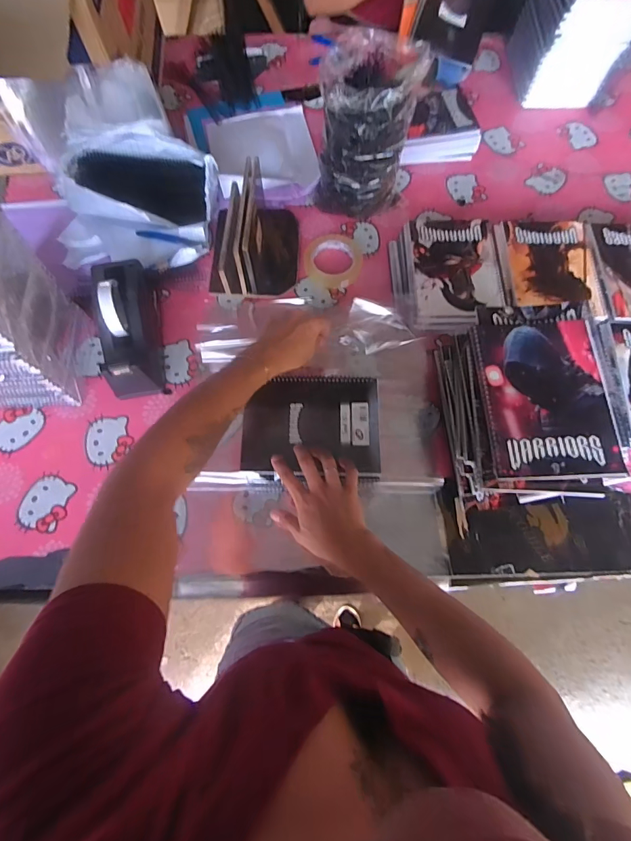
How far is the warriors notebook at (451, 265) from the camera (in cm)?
70.5
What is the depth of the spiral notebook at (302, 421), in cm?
60.2
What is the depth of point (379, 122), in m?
0.624
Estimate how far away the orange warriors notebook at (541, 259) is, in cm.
71.1
